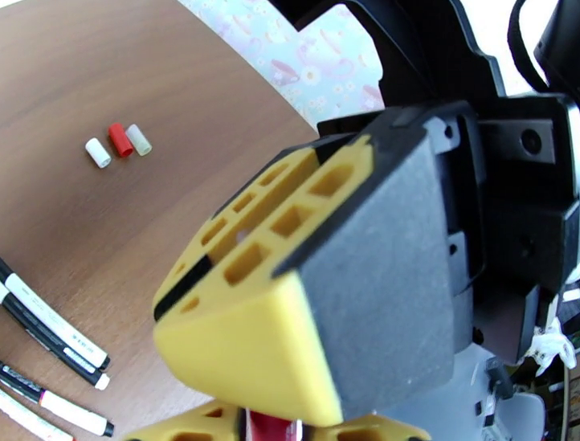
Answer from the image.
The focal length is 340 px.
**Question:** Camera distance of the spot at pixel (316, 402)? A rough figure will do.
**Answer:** 5 centimeters

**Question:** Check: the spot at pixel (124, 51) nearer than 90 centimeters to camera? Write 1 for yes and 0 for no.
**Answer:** 1

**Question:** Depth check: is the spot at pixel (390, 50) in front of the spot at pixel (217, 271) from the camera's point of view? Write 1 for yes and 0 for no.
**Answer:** 0

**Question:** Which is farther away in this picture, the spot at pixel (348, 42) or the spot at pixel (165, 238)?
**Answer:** the spot at pixel (348, 42)

